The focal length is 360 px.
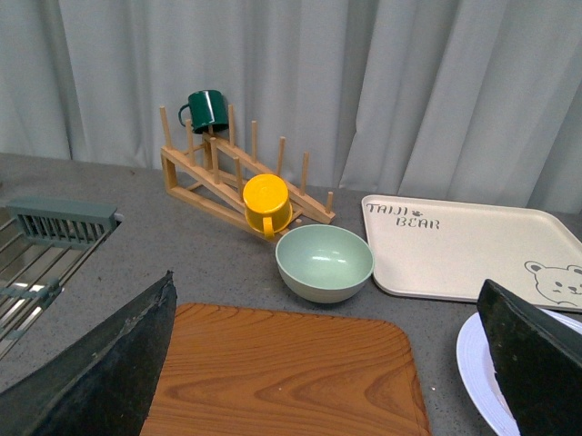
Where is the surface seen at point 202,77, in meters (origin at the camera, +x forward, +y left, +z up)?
(0.703, 0.172, 0.284)

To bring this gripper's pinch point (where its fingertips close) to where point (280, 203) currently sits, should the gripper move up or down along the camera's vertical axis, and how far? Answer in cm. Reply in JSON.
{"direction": "up", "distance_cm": 4.7}

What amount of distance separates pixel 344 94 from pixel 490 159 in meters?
0.314

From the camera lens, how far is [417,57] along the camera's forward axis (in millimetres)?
631

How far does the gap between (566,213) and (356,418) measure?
694mm

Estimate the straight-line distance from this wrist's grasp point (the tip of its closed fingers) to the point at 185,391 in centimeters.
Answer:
33.1

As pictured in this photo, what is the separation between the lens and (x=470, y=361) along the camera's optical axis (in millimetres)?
400

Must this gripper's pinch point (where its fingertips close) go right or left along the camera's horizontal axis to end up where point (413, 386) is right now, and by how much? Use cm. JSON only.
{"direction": "right", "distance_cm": 12.3}

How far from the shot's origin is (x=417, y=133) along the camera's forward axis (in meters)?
0.699

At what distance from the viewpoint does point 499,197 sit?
74.4 centimetres

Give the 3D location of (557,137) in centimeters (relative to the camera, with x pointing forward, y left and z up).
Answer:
(69.2, -51.4, 16.6)

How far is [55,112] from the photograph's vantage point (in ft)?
2.547

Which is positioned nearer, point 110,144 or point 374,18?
point 374,18

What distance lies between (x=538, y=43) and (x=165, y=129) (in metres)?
0.643

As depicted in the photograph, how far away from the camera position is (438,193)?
754 mm

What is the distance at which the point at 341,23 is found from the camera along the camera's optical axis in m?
0.604

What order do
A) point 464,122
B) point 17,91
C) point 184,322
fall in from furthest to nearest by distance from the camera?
point 17,91
point 464,122
point 184,322

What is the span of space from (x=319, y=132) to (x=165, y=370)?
503 mm

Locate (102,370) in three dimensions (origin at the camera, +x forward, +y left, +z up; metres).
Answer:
(0.067, 0.035, -0.027)

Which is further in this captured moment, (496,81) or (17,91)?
(17,91)

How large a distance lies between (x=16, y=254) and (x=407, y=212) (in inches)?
28.26

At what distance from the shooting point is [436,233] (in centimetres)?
66.3

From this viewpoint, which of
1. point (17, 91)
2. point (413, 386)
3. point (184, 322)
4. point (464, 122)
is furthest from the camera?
point (17, 91)

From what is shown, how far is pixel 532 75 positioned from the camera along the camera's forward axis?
2.023 ft

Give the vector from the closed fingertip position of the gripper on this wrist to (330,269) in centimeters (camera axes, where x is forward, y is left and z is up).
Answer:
(44.4, -5.0, -5.0)

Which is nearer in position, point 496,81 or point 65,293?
point 65,293

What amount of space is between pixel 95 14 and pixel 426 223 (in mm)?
718
